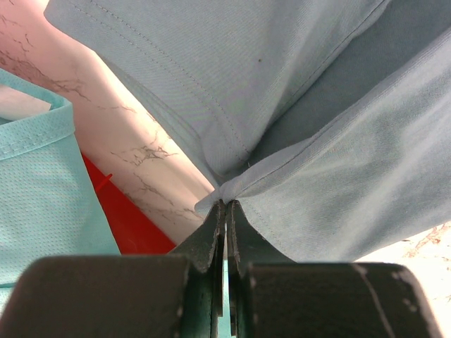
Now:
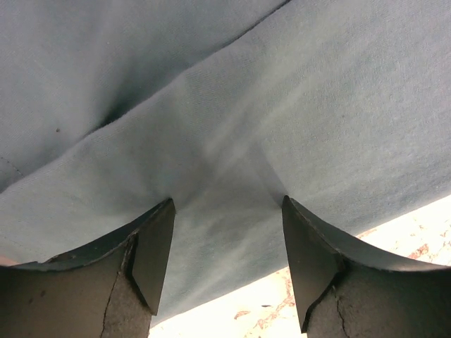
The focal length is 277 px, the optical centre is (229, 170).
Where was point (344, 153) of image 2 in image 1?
out of view
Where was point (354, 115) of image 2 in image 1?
out of view
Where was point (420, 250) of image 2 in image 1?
out of view
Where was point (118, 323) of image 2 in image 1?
on the gripper
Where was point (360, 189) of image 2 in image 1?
out of view
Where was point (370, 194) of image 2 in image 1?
out of view
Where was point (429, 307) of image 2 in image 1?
on the gripper
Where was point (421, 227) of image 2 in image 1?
out of view
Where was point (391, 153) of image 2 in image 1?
out of view
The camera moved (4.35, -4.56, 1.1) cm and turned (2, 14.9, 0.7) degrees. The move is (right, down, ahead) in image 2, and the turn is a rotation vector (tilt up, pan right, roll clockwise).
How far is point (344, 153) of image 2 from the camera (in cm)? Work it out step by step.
Match in image 1: out of view, so can't triangulate
Estimated depth: about 14.1 cm
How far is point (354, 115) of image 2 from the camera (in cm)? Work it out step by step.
Match in image 1: out of view, so can't triangulate
Estimated depth: about 13.1 cm
